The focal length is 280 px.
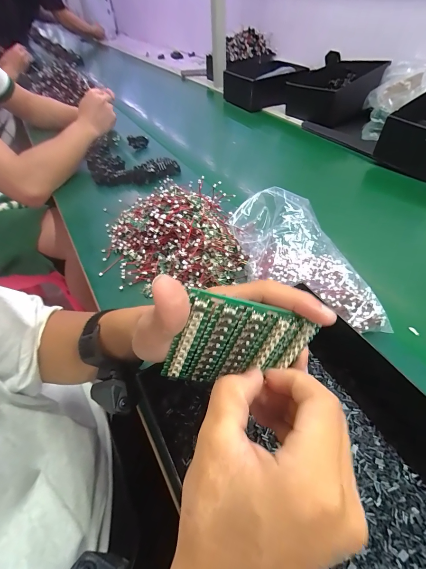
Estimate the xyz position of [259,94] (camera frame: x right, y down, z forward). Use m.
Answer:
(0.164, -0.670, 0.990)

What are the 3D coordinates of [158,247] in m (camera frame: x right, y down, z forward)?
(-0.087, -0.059, 0.450)

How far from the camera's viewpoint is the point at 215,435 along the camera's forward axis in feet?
0.466

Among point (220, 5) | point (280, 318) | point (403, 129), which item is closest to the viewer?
point (280, 318)

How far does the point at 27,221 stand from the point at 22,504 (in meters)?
0.651

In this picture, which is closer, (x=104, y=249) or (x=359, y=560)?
(x=359, y=560)

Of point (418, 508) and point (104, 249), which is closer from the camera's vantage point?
point (418, 508)

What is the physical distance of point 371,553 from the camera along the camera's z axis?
192 mm

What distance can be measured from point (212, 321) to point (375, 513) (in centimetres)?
18.8

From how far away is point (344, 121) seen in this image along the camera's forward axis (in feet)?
2.898

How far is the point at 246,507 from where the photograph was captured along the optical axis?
0.115 m

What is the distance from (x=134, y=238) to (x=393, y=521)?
0.449 metres

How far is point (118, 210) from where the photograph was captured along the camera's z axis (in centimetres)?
56.5

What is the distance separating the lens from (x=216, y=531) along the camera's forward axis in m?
0.119

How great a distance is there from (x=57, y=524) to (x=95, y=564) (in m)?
0.183

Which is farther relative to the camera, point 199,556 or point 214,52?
point 214,52

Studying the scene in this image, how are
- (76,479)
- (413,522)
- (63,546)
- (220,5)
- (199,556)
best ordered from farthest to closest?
(220,5)
(76,479)
(63,546)
(413,522)
(199,556)

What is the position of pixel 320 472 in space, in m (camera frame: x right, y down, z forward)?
(0.043, 0.075, 0.111)

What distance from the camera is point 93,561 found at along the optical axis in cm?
16.2

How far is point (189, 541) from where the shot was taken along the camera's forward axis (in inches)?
4.95

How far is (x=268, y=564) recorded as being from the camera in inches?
4.32

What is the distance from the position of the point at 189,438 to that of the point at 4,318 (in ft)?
0.732

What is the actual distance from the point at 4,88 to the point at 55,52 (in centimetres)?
159.4
